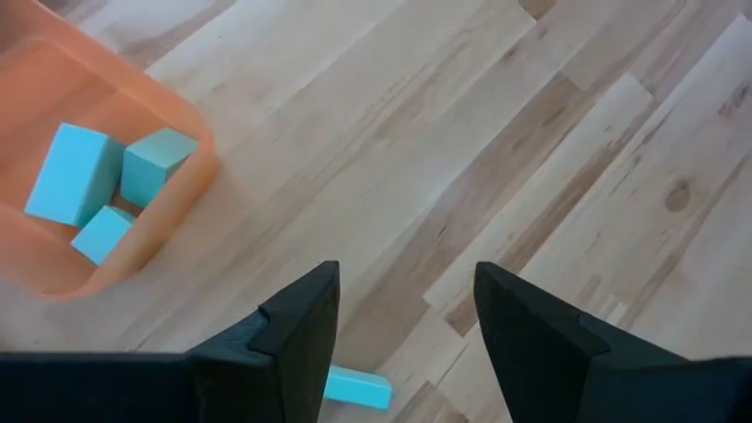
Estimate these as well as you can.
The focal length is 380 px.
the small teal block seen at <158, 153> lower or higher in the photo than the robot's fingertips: higher
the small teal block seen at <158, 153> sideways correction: left: 6.2 inches
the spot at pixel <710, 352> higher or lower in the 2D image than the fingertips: lower
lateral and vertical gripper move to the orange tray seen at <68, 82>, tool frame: left: 9.3 inches, then up: 2.1 inches
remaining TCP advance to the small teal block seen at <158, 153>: 6.1 inches
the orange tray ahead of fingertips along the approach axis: 7.6 inches
